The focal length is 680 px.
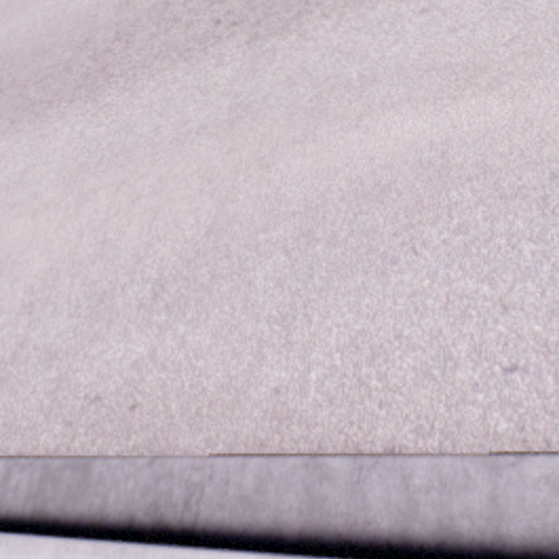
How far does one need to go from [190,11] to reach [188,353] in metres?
3.07

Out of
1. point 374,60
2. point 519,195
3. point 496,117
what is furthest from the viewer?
point 374,60

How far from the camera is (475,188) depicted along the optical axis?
332cm

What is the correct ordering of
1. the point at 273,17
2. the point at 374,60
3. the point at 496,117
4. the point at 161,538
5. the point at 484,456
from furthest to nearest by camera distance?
1. the point at 273,17
2. the point at 374,60
3. the point at 161,538
4. the point at 496,117
5. the point at 484,456

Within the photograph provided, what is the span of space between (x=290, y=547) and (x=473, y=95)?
2362mm

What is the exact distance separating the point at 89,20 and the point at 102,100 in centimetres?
137

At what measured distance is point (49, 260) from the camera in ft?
17.9

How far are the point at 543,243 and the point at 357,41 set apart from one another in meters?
1.99

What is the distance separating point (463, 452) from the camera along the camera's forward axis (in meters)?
2.98

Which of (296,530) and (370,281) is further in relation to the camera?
(370,281)

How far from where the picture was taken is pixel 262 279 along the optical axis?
4.03 metres

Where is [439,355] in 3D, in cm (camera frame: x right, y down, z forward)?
(75, 33, 318)

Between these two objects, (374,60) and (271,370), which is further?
(374,60)

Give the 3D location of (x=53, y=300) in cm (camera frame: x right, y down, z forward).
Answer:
(-157, 8, 522)

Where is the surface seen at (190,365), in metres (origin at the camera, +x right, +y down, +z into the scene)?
(-0.48, 0.44, 4.15)

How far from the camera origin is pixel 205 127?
489 centimetres

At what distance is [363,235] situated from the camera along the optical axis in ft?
12.1

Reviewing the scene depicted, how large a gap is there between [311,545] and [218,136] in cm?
270

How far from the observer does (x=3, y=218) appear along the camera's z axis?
6.15 m

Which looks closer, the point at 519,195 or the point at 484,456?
the point at 484,456

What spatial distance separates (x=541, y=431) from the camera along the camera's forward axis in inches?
110

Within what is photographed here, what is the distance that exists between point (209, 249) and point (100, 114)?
7.22ft

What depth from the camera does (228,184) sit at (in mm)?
4506
